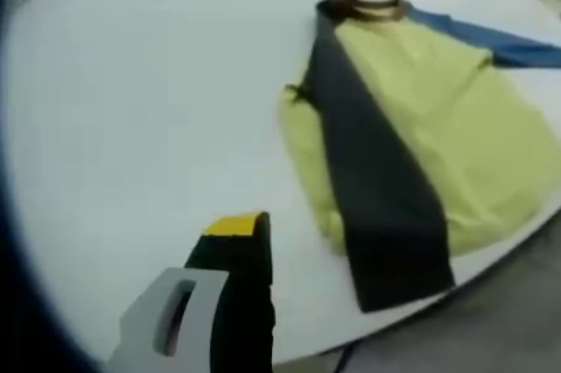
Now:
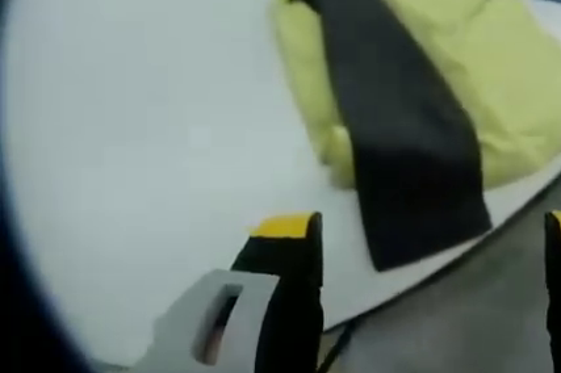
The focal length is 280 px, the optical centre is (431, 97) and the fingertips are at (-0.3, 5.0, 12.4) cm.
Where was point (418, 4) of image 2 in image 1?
[404, 97]
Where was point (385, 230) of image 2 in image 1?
[370, 285]
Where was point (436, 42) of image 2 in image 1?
[418, 134]
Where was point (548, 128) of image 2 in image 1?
[518, 200]
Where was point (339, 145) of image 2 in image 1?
[335, 225]
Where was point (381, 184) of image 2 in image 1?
[367, 254]
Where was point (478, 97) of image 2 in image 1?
[452, 181]
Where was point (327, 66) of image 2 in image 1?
[327, 162]
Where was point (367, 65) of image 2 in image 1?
[357, 160]
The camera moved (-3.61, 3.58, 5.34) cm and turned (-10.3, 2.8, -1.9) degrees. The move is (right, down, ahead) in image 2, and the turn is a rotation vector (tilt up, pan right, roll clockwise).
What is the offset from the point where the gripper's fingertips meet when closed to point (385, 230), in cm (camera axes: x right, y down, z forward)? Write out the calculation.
Match in image 1: (370, 285)
Lens distortion: too large to triangulate
Depth by eye ≈ 15.1 cm
Right of the camera ≈ -2.7 cm
Down from the camera ≈ 7.9 cm
Offset = (right, down, depth) - fingertips = (-2.7, 7.9, 15.1) - (-0.3, 5.0, 12.4) = (-2.4, 2.9, 2.7) cm
Would the fingertips close on that exact spot? no
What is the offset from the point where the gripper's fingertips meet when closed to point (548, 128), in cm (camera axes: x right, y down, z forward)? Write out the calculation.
Match in image 1: (518, 200)
Lens distortion: significant, but it mostly cancels in the depth
Without the rotation = (518, 200) rotated by (10.3, -2.8, 1.9) degrees = (497, 147)
Shift in x = 497 - 548 = -51 px
Pixels from centre = 497 - 431 = 66 px
Depth = (focal length * move right - pixels from centre * move ahead) / shift = (280 * (-3.61) - 66 * 5.34) / (-51) = (-1010.8 - 352.44) / (-51) = -1363.24 / (-51) = 26.7 cm
Right of the camera ≈ 12.0 cm
Down from the camera ≈ 3.1 cm
Offset = (right, down, depth) - fingertips = (12.0, 3.1, 26.7) - (-0.3, 5.0, 12.4) = (12.3, -1.9, 14.3) cm
Would the fingertips close on that exact spot? no
